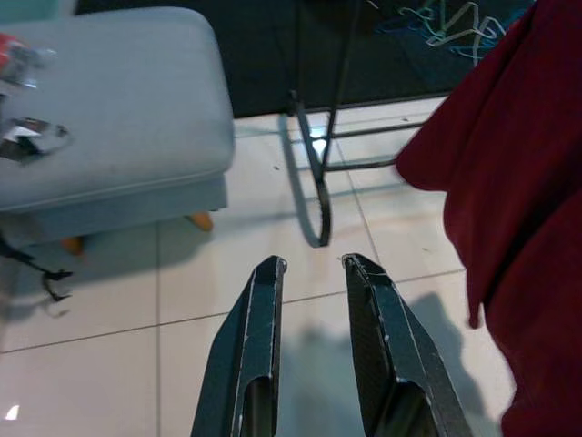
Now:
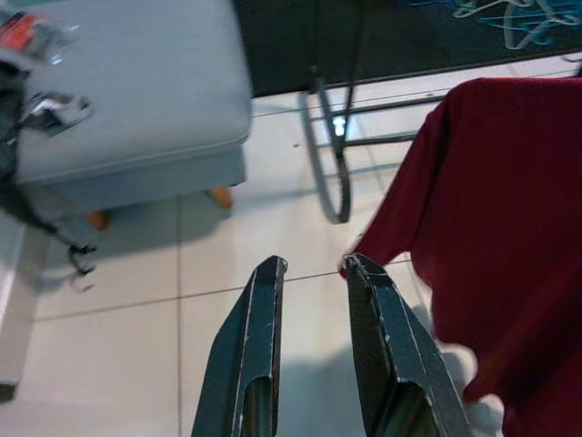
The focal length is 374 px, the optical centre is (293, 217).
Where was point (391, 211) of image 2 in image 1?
moved
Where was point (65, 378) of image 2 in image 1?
[34, 413]
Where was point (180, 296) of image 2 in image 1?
[159, 323]
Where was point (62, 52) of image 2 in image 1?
[38, 77]
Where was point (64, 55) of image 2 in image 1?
[39, 81]
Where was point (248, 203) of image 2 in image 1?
[228, 227]
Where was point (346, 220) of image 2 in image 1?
[326, 244]
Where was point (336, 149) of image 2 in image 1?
[316, 173]
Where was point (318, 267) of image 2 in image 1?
[300, 290]
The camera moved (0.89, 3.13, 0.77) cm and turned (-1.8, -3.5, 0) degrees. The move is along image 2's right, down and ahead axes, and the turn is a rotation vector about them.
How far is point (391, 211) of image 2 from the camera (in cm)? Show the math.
Same point in image 1: it moved, so can't triangulate
Estimated depth ≈ 46.1 cm
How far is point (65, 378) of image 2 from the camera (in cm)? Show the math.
Same point in image 1: (34, 413)
Lens distortion: small
Corrected for the turn = (34, 413) rotated by (1.8, 3.5, 0) degrees = (70, 391)
Shift in y = 391 − 378 = 13 px
Pixels from centre = 391 − 217 = 174 px
Depth = (focal length × move down − pixels from centre × move ahead) / shift = (374 × 3.13 − 174 × 0.77) / 13 = (1170.62 − 133.98) / 13 = 1036.64 / 13 = 79.7 cm
